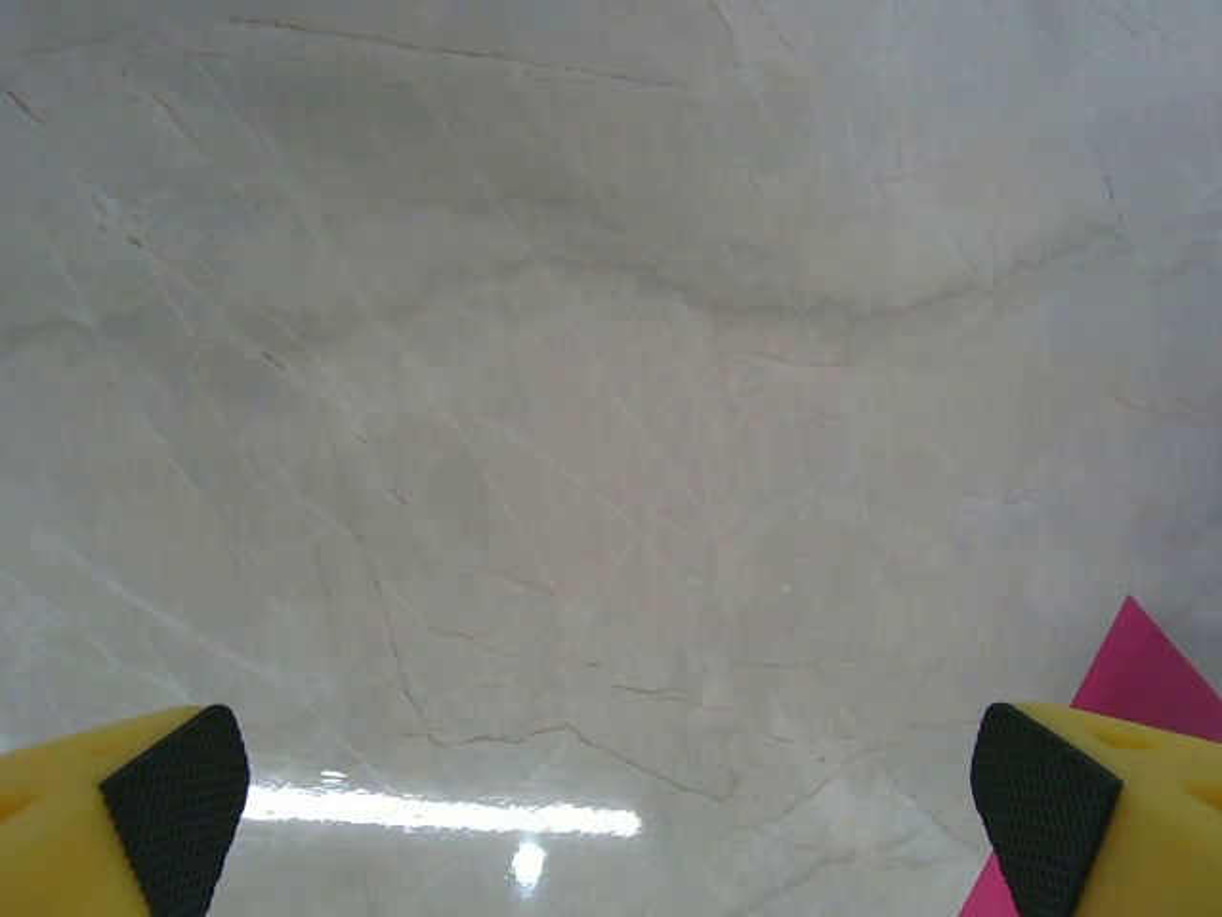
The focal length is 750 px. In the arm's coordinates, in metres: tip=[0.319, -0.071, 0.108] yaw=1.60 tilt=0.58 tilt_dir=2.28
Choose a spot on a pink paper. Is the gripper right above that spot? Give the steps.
Pink paper: at (1138, 679)
Spot straight below the gripper: (425, 577)
Offset right in the picture ≈ 0.293 m
Offset up in the picture ≈ -0.079 m
Picture right, in the arm's axes = (cos(yaw), sin(yaw)) = (cos(1.60), sin(1.60)) = (-0.029, 1.000)
Picture up, in the arm's axes = (-sin(yaw), cos(yaw)) = (-1.000, -0.029)
Move = offset right × picture right + offset up × picture up = 0.293 × (-0.029, 1.000) + (-0.079) × (-1.000, -0.029) = (0.071, 0.295) m
Target = tip + move = (0.319, -0.071) + (0.071, 0.295) = (0.390, 0.224) m
Length of the move = √(0.071² + 0.295²) = 0.303 m
Lined up (within 0.02 m)? 0.303 ≥ 0.02, so no
